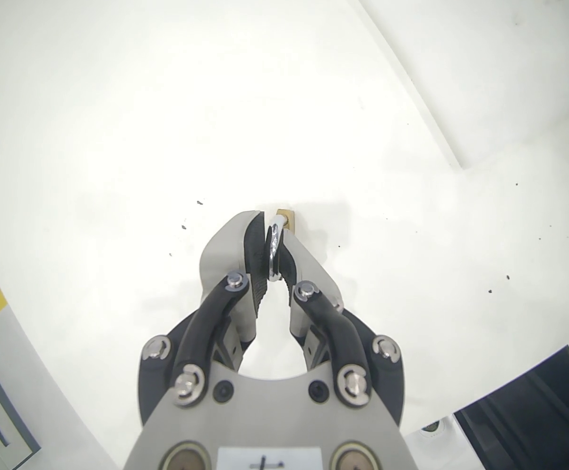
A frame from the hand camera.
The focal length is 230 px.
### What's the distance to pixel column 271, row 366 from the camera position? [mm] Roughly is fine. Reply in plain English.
192 mm.

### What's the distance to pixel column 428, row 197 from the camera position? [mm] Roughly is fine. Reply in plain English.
169 mm.

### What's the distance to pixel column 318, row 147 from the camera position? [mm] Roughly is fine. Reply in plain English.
168 mm.

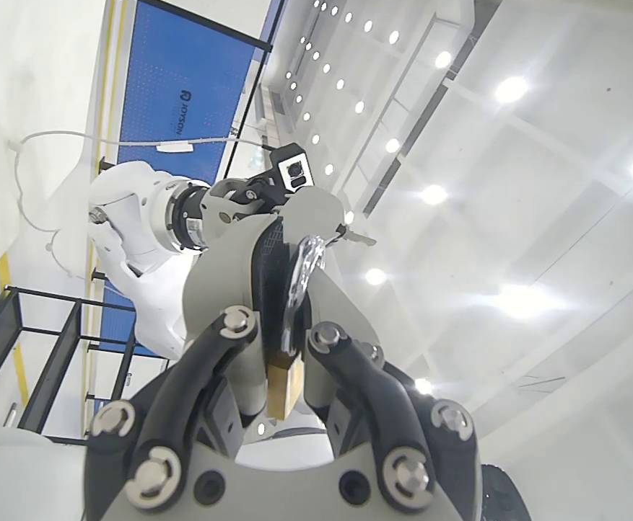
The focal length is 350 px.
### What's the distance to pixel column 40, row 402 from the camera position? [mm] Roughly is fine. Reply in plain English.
1586 mm.

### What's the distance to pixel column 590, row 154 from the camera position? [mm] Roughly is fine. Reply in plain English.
5308 mm.

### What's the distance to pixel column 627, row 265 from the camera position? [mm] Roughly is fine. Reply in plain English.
4847 mm.

